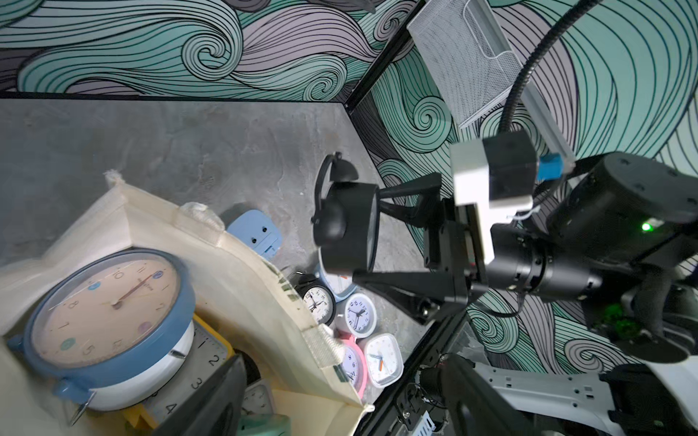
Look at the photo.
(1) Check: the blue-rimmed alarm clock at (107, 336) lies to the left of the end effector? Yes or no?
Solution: Yes
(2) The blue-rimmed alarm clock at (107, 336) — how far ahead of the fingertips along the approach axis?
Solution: Still 9 cm.
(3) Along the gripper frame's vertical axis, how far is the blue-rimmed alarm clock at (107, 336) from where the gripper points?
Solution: Go 9 cm down.
